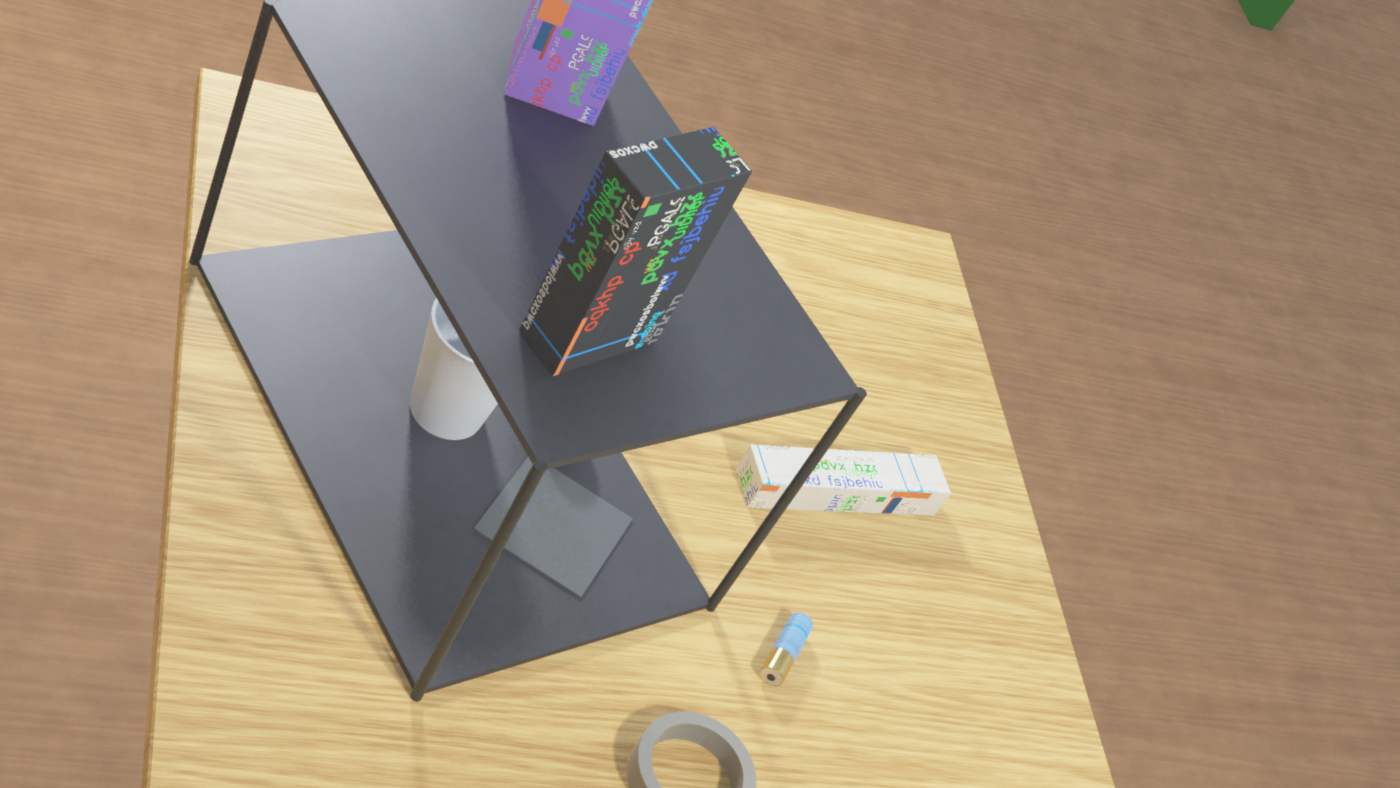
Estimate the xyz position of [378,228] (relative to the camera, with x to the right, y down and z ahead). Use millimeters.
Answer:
(-293, -151, 1678)

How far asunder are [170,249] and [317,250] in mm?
1096

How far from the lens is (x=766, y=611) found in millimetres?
1564

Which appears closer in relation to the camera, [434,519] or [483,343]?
[483,343]

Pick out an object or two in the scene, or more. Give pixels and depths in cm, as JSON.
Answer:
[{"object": "battery", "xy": [786, 649], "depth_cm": 151.8}, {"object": "tile", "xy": [558, 528], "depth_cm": 152.1}]

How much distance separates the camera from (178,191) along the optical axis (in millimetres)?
2708

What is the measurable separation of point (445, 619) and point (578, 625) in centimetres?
11.0

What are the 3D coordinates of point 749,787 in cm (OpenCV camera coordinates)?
(3.8, 30.1, 141.0)

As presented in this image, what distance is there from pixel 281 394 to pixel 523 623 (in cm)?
27.5

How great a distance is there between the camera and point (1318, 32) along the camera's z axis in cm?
455.7

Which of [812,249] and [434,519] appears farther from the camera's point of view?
[812,249]

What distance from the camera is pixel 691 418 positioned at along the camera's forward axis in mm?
1262

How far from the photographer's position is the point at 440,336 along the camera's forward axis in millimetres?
1456

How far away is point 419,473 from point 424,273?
0.950 feet

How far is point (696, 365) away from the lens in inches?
51.08

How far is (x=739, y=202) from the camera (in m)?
1.911

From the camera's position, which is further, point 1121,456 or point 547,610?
point 1121,456

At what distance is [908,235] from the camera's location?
6.526ft
